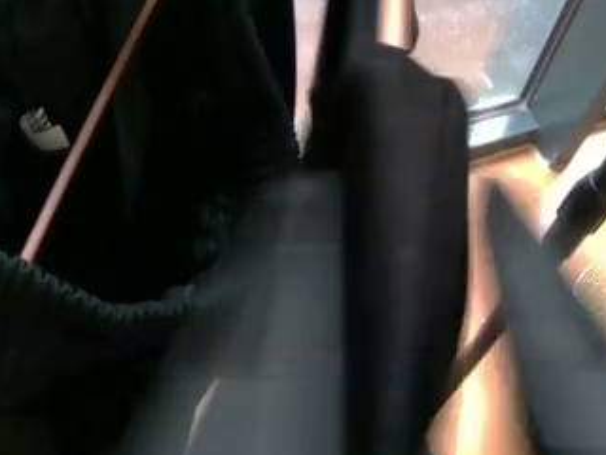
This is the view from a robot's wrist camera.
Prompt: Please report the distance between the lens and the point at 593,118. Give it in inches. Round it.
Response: The camera is 50 inches from the point at 593,118.

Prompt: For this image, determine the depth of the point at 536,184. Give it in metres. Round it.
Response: Somewhere near 1.38 metres.

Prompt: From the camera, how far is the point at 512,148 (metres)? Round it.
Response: It's 1.42 metres away.

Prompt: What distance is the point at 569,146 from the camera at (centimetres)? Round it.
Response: Somewhere near 134 centimetres.

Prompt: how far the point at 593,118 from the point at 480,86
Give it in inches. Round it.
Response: Roughly 10 inches in a straight line.

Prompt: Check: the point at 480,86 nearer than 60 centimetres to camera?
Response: no

